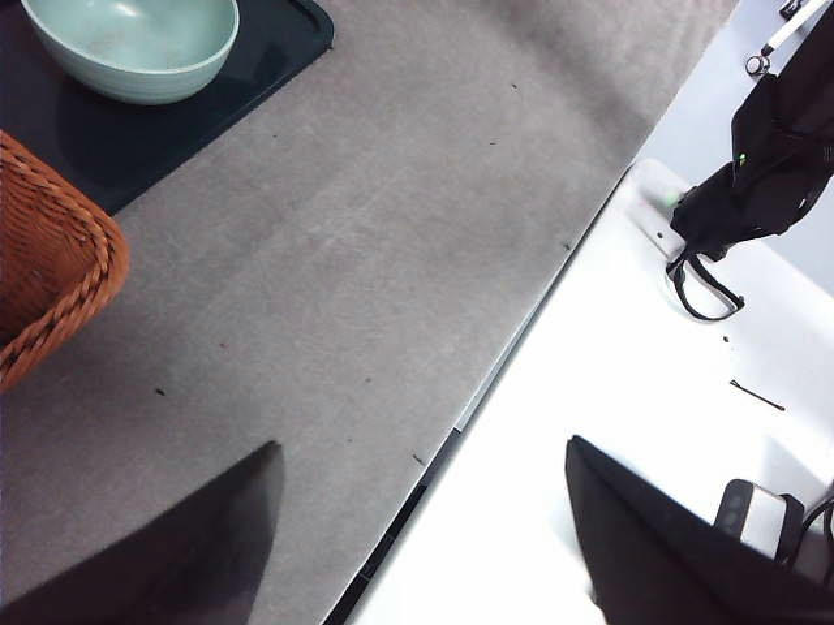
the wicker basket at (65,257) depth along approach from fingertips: 19.6 centimeters
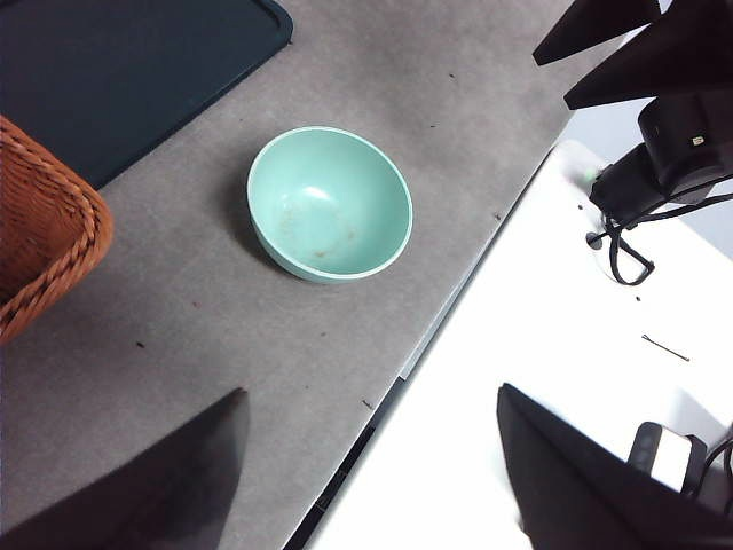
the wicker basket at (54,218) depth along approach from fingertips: 19.7 centimeters
